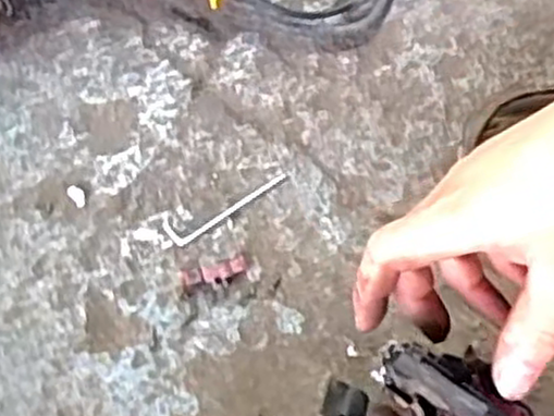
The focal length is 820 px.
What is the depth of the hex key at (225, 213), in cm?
53.6
